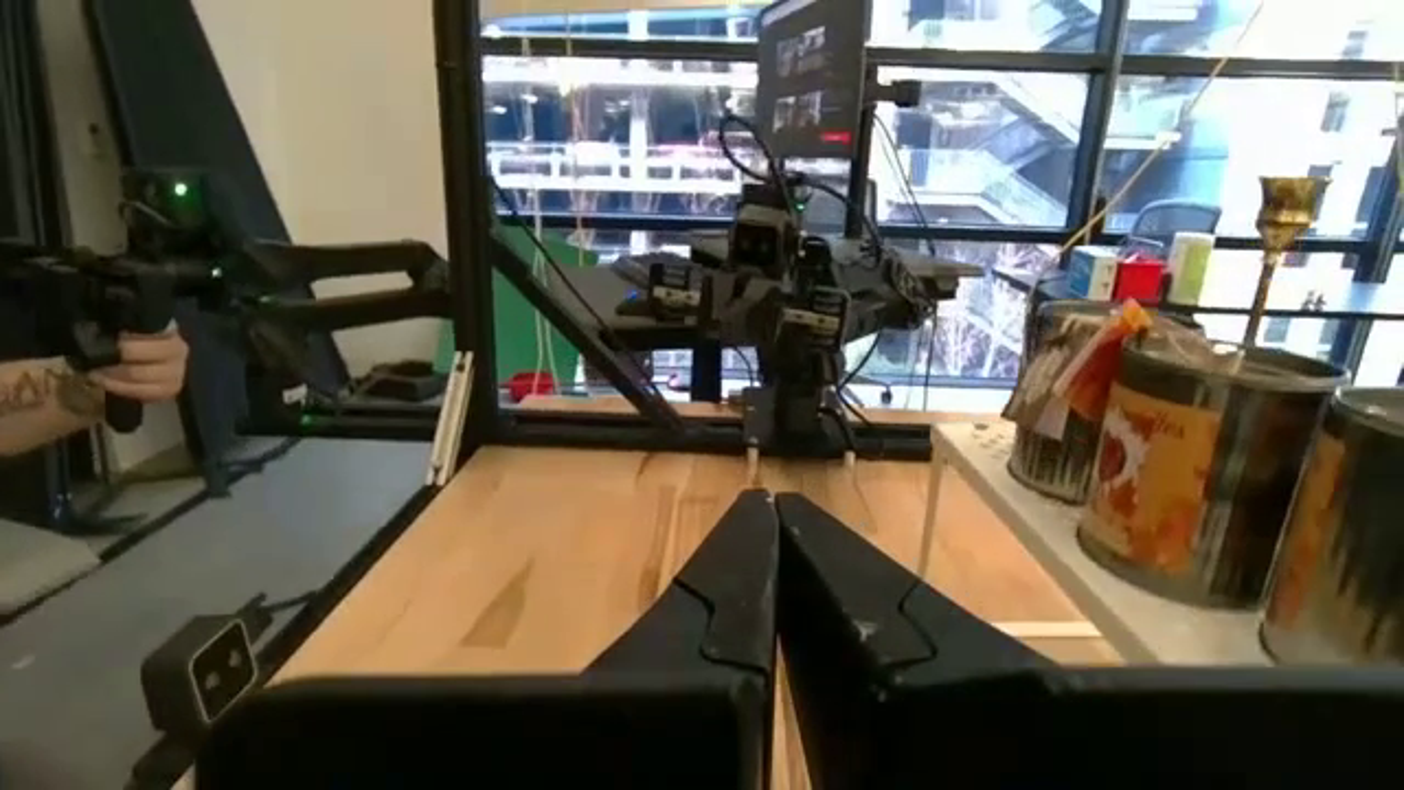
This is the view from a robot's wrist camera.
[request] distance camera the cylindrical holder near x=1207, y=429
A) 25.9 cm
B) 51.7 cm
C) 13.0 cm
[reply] A
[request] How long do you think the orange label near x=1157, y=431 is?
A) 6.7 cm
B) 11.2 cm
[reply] A
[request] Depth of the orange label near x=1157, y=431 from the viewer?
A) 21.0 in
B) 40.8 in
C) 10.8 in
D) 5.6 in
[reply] C
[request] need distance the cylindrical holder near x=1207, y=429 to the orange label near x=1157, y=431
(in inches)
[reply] 0.7 in
